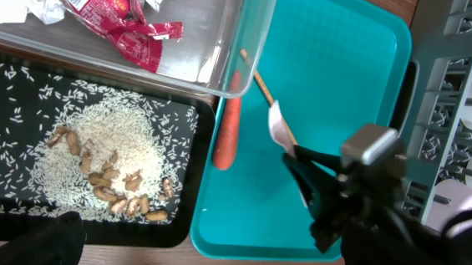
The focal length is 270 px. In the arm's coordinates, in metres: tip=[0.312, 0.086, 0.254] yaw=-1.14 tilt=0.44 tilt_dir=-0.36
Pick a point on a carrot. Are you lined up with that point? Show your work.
Carrot: pixel (225, 153)
Spot straight below the gripper: (146, 127)
Gap right in the image ≈ 0.096 m
Gap up in the image ≈ -0.033 m
Image right, in the arm's axes = (cos(yaw), sin(yaw)) = (cos(-1.14), sin(-1.14)) = (0.418, -0.909)
Image up, in the arm's axes = (-sin(yaw), cos(yaw)) = (0.909, 0.418)
Move = gap right * image right + gap up * image up = 0.096 * (0.418, -0.909) + (-0.033) * (0.909, 0.418) = (0.010, -0.101) m
New position = tip + move = (0.312, 0.086) + (0.010, -0.101) = (0.322, -0.015) m
Distance to move = sqrt(0.010^2 + (-0.101)^2) = 0.101 m
Lined up (within 0.02 m)? 0.101 >= 0.02, so no
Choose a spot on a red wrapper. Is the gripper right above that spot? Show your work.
Red wrapper: pixel (102, 1)
Spot straight below the gripper: (146, 127)
Gap right in the image ≈ -0.044 m
Gap up in the image ≈ 0.134 m
Image right, in the arm's axes = (cos(yaw), sin(yaw)) = (cos(-1.14), sin(-1.14)) = (0.418, -0.909)
Image up, in the arm's axes = (-sin(yaw), cos(yaw)) = (0.909, 0.418)
Move = gap right * image right + gap up * image up = -0.044 * (0.418, -0.909) + 0.134 * (0.909, 0.418) = (0.103, 0.096) m
New position = tip + move = (0.312, 0.086) + (0.103, 0.096) = (0.415, 0.182) m
Distance to move = sqrt(0.103^2 + 0.096^2) = 0.141 m
Lined up (within 0.02 m)? 0.141 >= 0.02, so no
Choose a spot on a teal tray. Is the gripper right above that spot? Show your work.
Teal tray: pixel (338, 48)
Spot straight below the gripper: (146, 127)
Gap right in the image ≈ 0.288 m
Gap up in the image ≈ 0.113 m
Image right, in the arm's axes = (cos(yaw), sin(yaw)) = (cos(-1.14), sin(-1.14)) = (0.418, -0.909)
Image up, in the arm's axes = (-sin(yaw), cos(yaw)) = (0.909, 0.418)
Move = gap right * image right + gap up * image up = 0.288 * (0.418, -0.909) + 0.113 * (0.909, 0.418) = (0.223, -0.215) m
New position = tip + move = (0.312, 0.086) + (0.223, -0.215) = (0.535, -0.129) m
Distance to move = sqrt(0.223^2 + (-0.215)^2) = 0.310 m
Lined up (within 0.02 m)? 0.310 >= 0.02, so no
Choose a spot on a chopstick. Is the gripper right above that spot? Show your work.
Chopstick: pixel (269, 100)
Spot straight below the gripper: (146, 127)
Gap right in the image ≈ 0.168 m
Gap up in the image ≈ 0.034 m
Image right, in the arm's axes = (cos(yaw), sin(yaw)) = (cos(-1.14), sin(-1.14)) = (0.418, -0.909)
Image up, in the arm's axes = (-sin(yaw), cos(yaw)) = (0.909, 0.418)
Move = gap right * image right + gap up * image up = 0.168 * (0.418, -0.909) + 0.034 * (0.909, 0.418) = (0.101, -0.139) m
New position = tip + move = (0.312, 0.086) + (0.101, -0.139) = (0.413, -0.053) m
Distance to move = sqrt(0.101^2 + (-0.139)^2) = 0.172 m
Lined up (within 0.02 m)? 0.172 >= 0.02, so no
